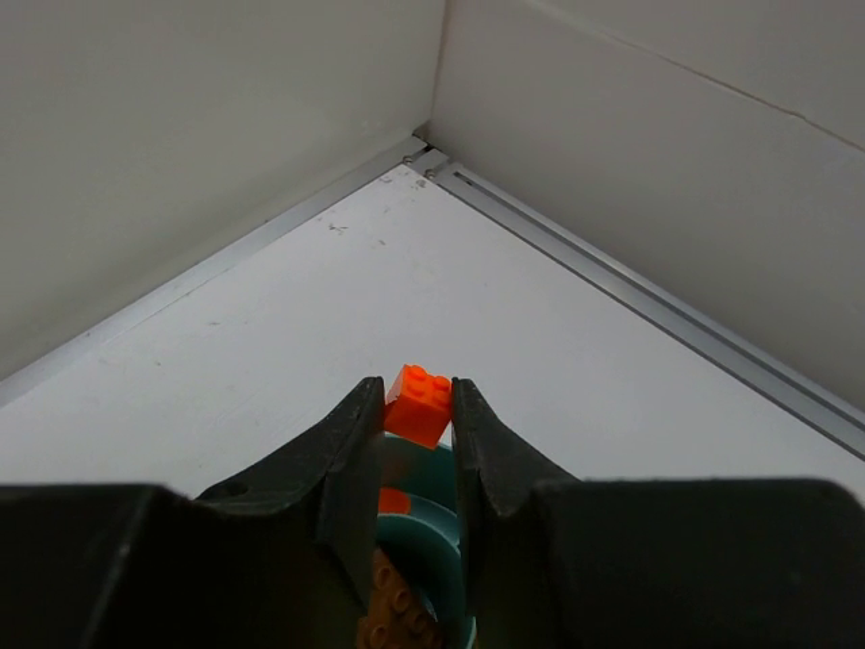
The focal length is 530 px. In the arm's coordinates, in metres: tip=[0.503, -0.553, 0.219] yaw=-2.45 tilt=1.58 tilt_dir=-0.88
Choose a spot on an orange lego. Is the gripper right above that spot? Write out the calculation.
Orange lego: pixel (419, 398)
Spot straight below the gripper: (415, 389)
Gap right in the picture ≈ 0.001 m
Gap up in the picture ≈ -0.005 m
Picture right, in the arm's axes = (cos(yaw), sin(yaw)) = (cos(-2.45), sin(-2.45)) = (-0.770, -0.638)
Picture up, in the arm's axes = (-sin(yaw), cos(yaw)) = (0.638, -0.770)
Move = gap right · picture right + gap up · picture up = 0.001 · (-0.770, -0.638) + (-0.005) · (0.638, -0.770) = (-0.004, 0.003) m
Goal = tip + move = (0.503, -0.553) + (-0.004, 0.003) = (0.499, -0.550) m
Length of the move = √((-0.004)² + 0.003²) = 0.005 m
Lined up (within 0.02 m)? 0.005 < 0.02, so yes
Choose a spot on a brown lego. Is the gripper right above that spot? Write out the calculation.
Brown lego: pixel (398, 622)
Spot straight below the gripper: (415, 389)
Gap right in the picture ≈ 0.005 m (measured in the arm's xy plane; from this camera angle, the point appears left of the landing spot)
Gap up in the picture ≈ -0.038 m
Picture right, in the arm's axes = (cos(yaw), sin(yaw)) = (cos(-2.45), sin(-2.45)) = (-0.770, -0.638)
Picture up, in the arm's axes = (-sin(yaw), cos(yaw)) = (0.638, -0.770)
Move = gap right · picture right + gap up · picture up = 0.005 · (-0.770, -0.638) + (-0.038) · (0.638, -0.770) = (-0.028, 0.026) m
Goal = tip + move = (0.503, -0.553) + (-0.028, 0.026) = (0.475, -0.527) m
Length of the move = √((-0.028)² + 0.026²) = 0.038 m
Lined up (within 0.02 m)? 0.038 ≥ 0.02, so no
